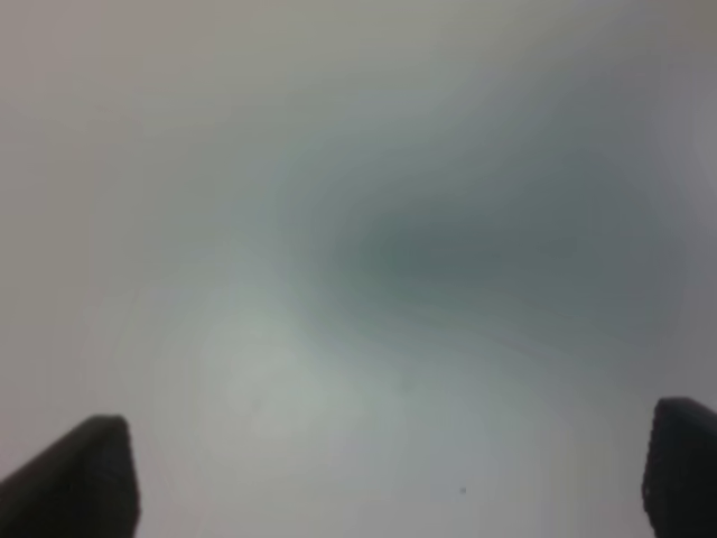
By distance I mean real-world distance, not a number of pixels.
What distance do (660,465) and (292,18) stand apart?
203mm

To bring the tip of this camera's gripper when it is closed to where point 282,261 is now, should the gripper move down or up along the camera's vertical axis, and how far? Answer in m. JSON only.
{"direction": "up", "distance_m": 0.033}

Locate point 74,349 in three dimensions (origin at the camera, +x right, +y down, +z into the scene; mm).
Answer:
(-113, 31, 271)

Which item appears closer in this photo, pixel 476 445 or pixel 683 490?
pixel 683 490

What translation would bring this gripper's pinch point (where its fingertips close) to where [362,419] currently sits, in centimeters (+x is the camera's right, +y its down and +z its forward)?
(-0.2, 2.9, 14.8)

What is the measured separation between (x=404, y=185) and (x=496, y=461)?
0.367 feet

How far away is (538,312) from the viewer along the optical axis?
0.26 meters

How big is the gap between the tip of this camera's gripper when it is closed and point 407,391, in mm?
148

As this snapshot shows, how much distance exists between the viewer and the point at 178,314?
0.27m

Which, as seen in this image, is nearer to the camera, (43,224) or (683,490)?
(683,490)

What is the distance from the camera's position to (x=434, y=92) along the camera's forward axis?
255mm

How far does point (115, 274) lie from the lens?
267 millimetres

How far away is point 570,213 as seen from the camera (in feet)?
0.84

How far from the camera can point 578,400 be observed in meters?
0.26

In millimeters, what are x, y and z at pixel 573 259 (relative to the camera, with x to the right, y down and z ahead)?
(80, -4, 258)

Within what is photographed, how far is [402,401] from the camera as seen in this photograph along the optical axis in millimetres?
267

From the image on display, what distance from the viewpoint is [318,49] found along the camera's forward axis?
0.838ft

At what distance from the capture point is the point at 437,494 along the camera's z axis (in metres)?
0.27

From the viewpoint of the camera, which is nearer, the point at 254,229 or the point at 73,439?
the point at 73,439

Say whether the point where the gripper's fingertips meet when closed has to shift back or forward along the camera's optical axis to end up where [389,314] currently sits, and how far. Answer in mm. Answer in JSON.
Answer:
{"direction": "forward", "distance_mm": 143}

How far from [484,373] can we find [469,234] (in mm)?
54

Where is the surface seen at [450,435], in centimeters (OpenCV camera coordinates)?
(3.5, 6.5, 26.6)

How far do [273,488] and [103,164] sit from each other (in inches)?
5.59

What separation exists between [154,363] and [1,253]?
0.07m

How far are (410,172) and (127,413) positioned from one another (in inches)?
5.74
